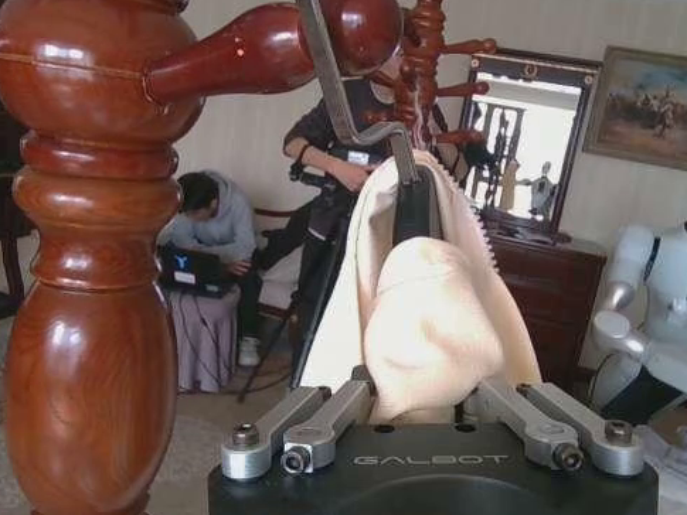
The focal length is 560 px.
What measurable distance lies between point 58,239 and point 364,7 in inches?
7.03

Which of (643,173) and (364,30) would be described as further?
(643,173)

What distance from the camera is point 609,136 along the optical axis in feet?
10.260

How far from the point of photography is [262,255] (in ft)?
10.524

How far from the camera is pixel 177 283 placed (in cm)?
265.8

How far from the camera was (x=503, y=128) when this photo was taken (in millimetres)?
3267

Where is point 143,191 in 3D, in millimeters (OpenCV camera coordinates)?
(-91, -30, 262)

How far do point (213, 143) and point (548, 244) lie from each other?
7.623ft

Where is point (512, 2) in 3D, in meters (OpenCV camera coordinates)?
(0.985, -1.496, 3.159)

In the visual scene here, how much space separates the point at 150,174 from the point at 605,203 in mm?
3401

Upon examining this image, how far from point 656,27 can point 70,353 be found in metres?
3.544

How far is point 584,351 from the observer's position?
3.307 meters

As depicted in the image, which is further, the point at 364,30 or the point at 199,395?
the point at 199,395

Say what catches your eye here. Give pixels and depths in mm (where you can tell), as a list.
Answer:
- black clothes hanger (410, 205)
- wooden coat stand (91, 241): 261 mm

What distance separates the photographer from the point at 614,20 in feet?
9.900

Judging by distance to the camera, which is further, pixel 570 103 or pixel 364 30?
pixel 570 103

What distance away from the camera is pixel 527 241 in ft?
9.701

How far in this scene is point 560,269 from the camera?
2922 mm
